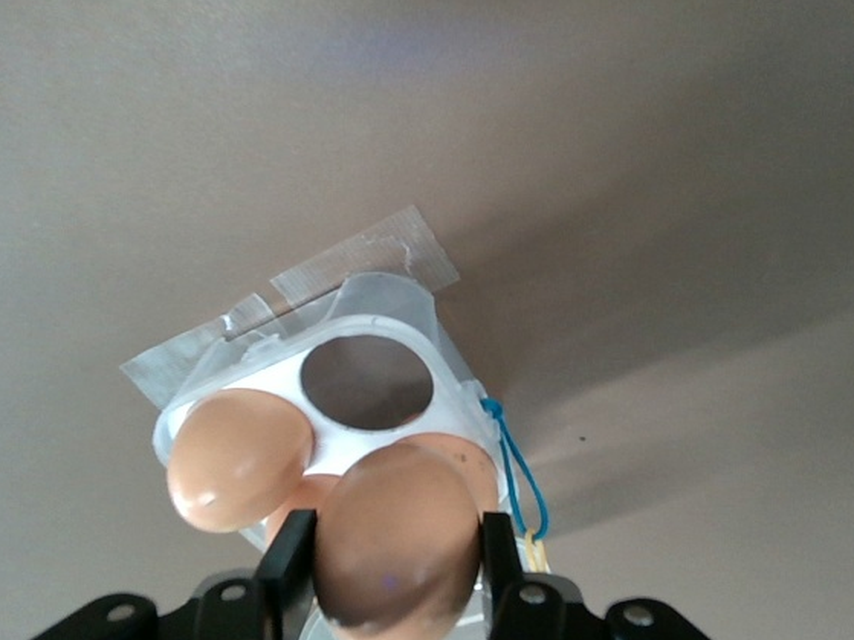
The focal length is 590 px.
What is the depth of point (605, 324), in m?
0.205
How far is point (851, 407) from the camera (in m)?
0.221
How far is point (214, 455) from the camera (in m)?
0.172
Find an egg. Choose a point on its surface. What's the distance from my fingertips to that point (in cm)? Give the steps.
Where the fingertips would meet: pixel (401, 544), depth ≈ 16.4 cm
Egg: pixel (245, 442), depth ≈ 17.4 cm
Ahead = object depth - fingertip depth = 17.4 - 16.4 = 1.0 cm
Right of the fingertips ≈ -4.7 cm
Down from the fingertips ≈ -2.6 cm
Straight-line distance = sqrt(ahead^2 + right^2 + down^2) = sqrt(1.0^2 + (-4.7)^2 + (-2.6)^2) = 5.5 cm
